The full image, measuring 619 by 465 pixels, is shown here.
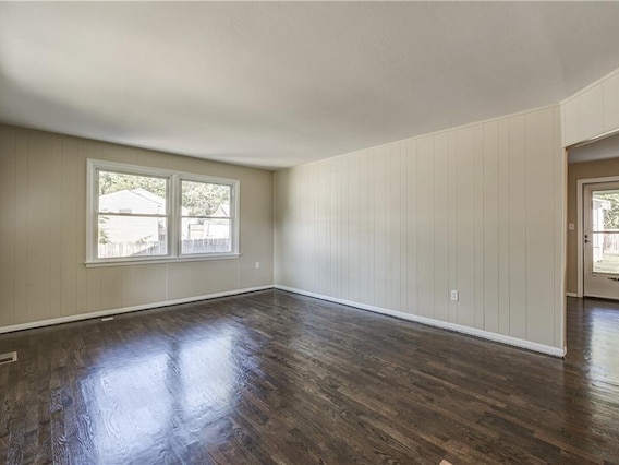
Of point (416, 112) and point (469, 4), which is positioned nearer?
point (469, 4)

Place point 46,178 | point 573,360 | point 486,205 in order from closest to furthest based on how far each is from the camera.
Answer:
point 573,360, point 486,205, point 46,178

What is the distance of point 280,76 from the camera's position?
2444 mm

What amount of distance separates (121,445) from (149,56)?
2.50m

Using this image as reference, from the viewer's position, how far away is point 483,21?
1.74 metres

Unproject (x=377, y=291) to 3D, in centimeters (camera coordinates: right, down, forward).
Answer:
(103, 89, 449)

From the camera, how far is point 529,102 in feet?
9.28

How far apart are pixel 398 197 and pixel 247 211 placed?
3.05 metres

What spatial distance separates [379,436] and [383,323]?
222 cm

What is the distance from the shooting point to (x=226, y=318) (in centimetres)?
428

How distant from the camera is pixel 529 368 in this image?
8.58 ft

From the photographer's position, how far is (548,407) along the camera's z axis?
6.65 feet

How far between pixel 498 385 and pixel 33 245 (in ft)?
17.3

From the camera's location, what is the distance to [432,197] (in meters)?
3.83

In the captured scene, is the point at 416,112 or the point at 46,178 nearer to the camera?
the point at 416,112

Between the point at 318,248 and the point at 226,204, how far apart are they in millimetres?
1944

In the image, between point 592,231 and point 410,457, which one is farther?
point 592,231

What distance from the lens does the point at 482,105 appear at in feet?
9.59

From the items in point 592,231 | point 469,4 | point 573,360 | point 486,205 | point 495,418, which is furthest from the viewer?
point 592,231

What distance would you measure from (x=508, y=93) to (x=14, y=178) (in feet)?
18.0

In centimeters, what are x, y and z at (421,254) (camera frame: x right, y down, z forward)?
(148, 30, 395)

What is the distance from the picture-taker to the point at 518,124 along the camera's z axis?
3100 millimetres

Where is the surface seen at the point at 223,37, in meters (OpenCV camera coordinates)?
(-0.54, -1.24, 1.95)
